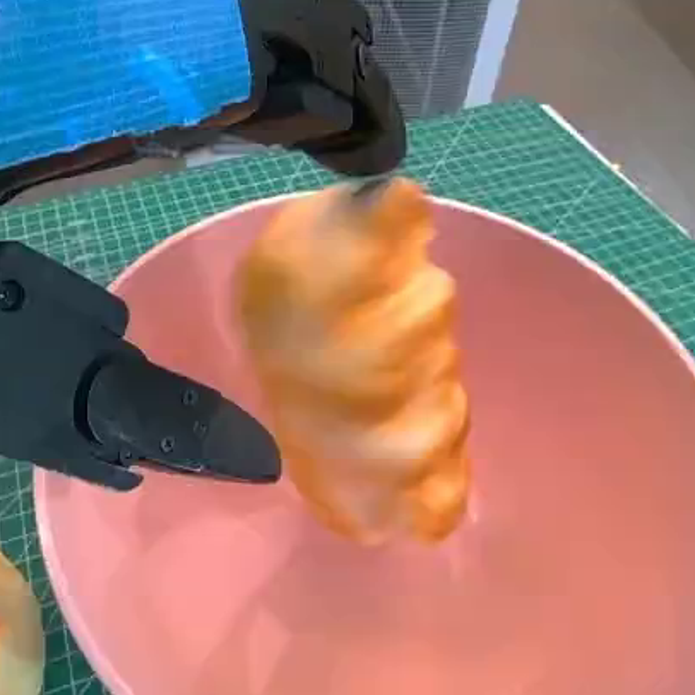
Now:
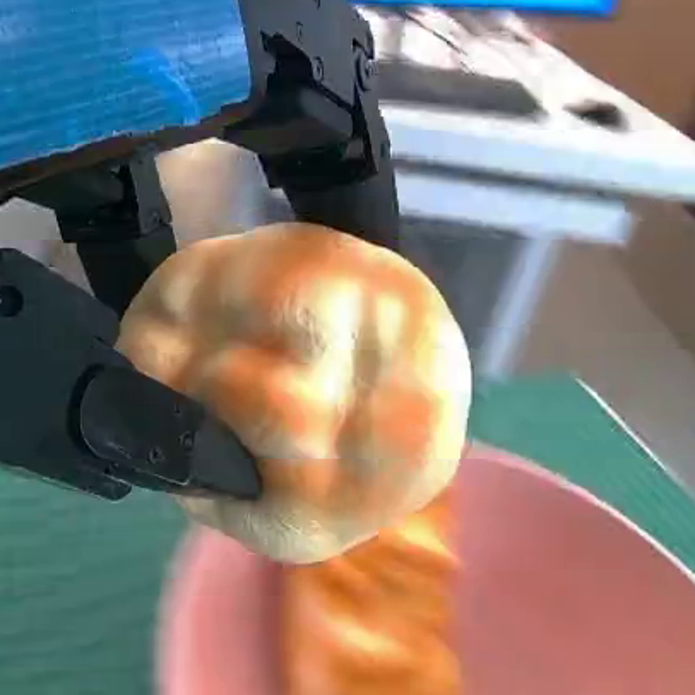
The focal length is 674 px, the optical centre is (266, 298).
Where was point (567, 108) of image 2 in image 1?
out of view
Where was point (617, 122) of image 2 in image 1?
out of view
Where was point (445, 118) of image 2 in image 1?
out of view
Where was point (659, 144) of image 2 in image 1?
out of view
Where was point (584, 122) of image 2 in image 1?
out of view
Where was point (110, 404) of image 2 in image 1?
on the gripper
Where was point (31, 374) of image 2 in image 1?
on the gripper
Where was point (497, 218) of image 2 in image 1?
out of view
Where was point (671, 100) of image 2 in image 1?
out of view
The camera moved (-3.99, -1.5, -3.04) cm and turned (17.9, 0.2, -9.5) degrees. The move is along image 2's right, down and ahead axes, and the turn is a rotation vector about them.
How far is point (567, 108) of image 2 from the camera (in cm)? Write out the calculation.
In image 1: out of view, so can't triangulate
Estimated depth ≈ 106.5 cm
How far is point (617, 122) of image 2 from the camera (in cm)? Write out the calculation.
In image 1: out of view, so can't triangulate
Estimated depth ≈ 103.8 cm
